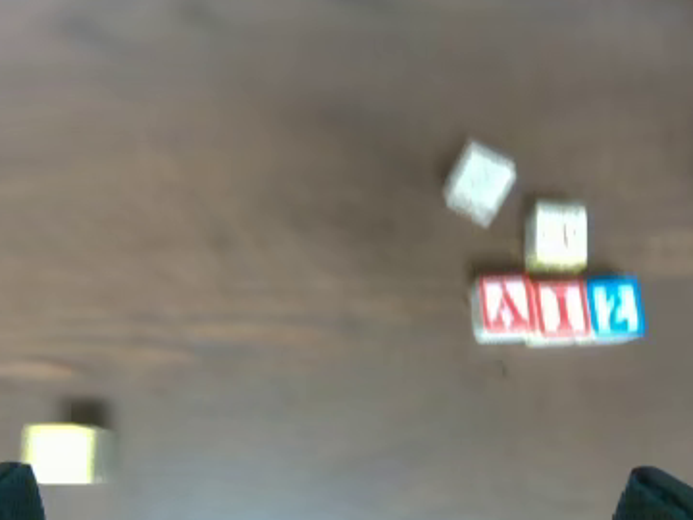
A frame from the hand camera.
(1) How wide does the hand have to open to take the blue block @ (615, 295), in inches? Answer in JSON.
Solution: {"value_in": 1.2}
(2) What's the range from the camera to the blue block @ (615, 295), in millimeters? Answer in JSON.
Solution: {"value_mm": 354}
